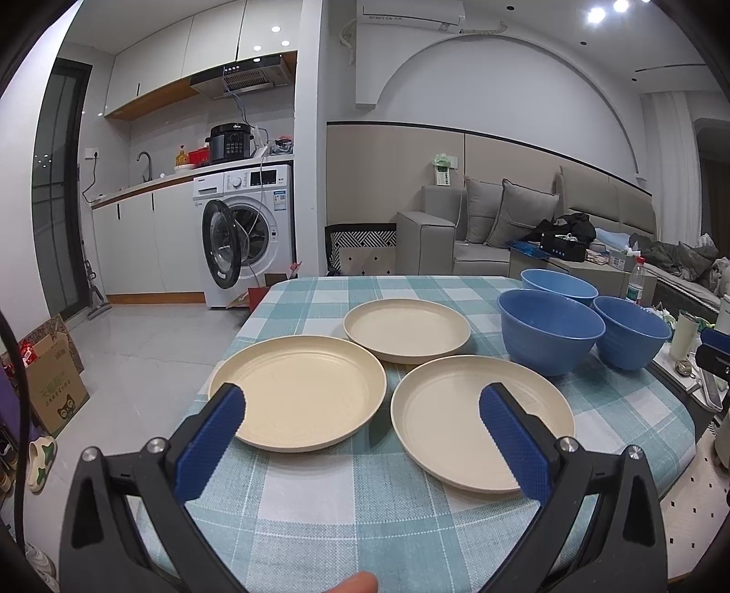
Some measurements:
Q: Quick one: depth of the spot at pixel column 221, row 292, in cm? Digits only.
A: 152.2
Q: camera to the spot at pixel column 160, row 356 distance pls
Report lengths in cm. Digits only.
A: 107.2
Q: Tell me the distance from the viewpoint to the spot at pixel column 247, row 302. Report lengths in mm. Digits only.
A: 1309
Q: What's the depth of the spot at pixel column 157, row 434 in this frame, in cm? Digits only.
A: 66.3
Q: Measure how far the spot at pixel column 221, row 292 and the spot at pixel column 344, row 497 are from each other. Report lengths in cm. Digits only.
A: 159.2
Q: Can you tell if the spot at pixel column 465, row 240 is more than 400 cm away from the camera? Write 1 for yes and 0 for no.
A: 0
